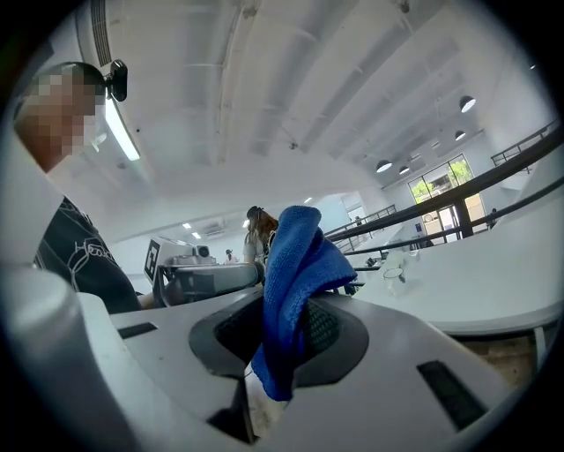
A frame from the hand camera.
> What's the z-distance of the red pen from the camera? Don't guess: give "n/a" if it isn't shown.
n/a
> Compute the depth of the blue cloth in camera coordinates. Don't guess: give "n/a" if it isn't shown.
0.3 ft
